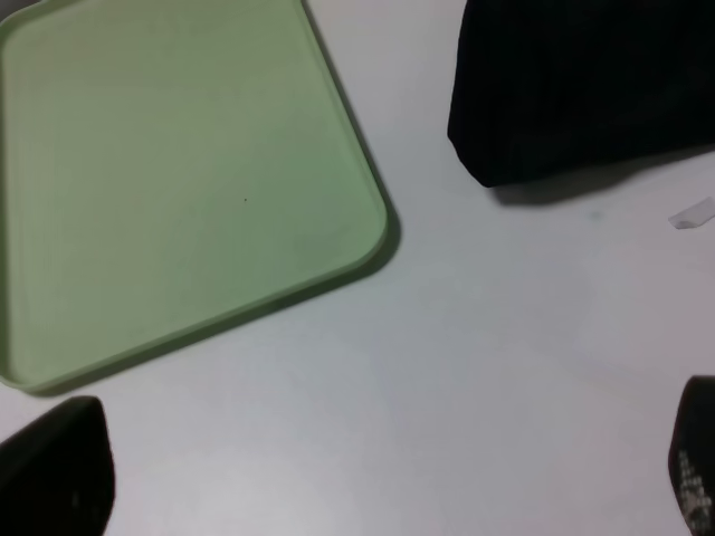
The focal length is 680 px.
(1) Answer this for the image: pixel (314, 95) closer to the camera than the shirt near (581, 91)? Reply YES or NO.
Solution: NO
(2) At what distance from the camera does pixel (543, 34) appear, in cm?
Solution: 39.7 cm
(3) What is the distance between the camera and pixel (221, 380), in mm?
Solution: 385 mm
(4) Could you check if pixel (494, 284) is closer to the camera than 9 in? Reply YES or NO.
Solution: NO
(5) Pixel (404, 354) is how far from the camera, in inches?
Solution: 14.5 in
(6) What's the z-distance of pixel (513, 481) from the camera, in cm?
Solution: 32.5 cm
